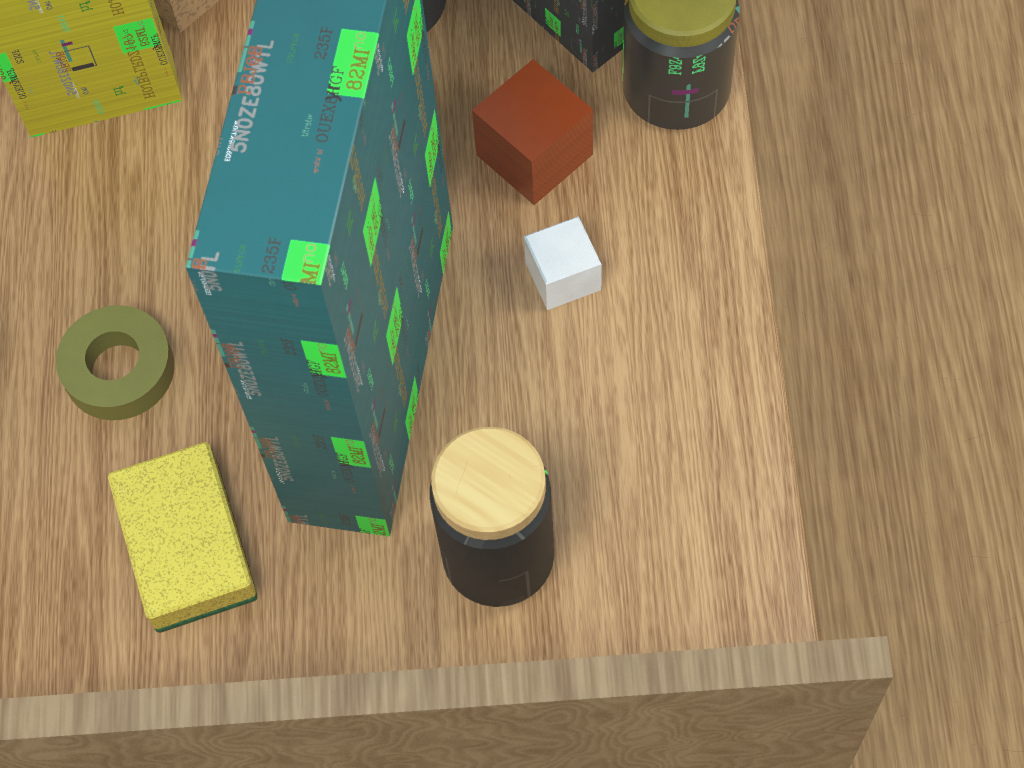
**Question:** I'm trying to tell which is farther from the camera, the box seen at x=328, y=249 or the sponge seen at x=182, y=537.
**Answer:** Looking at the box seen at x=328, y=249 and the sponge seen at x=182, y=537, the one further back is the sponge.

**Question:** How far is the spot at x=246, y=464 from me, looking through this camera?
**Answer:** The camera sees the spot at x=246, y=464 at a depth of 44.6 in.

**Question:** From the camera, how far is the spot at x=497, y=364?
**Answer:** The spot at x=497, y=364 lies at roughly 45.4 in from the camera.

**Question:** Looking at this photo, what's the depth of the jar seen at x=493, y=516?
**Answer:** Judging by eye, the jar seen at x=493, y=516 is 38.8 in from the camera.

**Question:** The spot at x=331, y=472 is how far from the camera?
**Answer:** From the lens, the spot at x=331, y=472 is about 40.6 in away.

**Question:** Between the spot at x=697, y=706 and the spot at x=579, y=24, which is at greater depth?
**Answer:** Measured from the camera, the farther of the spot at x=697, y=706 and the spot at x=579, y=24 is the spot at x=579, y=24.

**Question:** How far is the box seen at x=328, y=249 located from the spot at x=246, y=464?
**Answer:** The Euclidean distance from the box seen at x=328, y=249 to the spot at x=246, y=464 measures 12.6 in.

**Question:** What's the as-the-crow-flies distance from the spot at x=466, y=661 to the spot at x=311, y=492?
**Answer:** The distance from the spot at x=466, y=661 to the spot at x=311, y=492 is 5.0 in.

